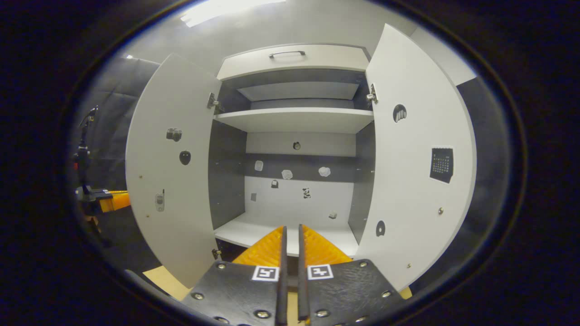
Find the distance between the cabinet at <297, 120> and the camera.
47.5 centimeters.

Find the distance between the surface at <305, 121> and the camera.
48.2 centimeters.

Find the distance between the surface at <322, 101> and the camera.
64.0 centimeters.

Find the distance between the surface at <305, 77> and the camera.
41.8 centimeters.

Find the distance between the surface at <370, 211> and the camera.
34.4 centimeters.

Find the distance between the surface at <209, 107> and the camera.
40.5 centimeters.

